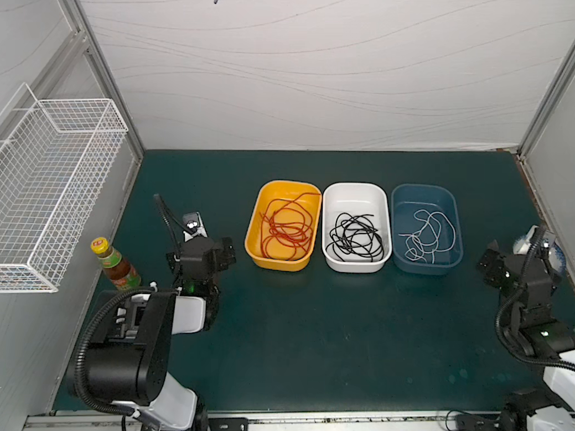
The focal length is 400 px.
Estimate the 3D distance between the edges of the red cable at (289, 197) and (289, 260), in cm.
17.8
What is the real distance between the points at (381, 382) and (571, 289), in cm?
51.6
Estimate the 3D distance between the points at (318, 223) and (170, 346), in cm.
53.1
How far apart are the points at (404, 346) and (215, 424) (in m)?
0.40
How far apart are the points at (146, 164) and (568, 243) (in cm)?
122.2
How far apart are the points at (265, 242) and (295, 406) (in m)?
0.38
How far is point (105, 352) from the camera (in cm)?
46.3
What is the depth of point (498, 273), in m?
0.75
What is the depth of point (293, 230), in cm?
104.8
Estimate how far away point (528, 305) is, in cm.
61.3
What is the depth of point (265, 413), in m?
0.78
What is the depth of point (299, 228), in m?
1.06
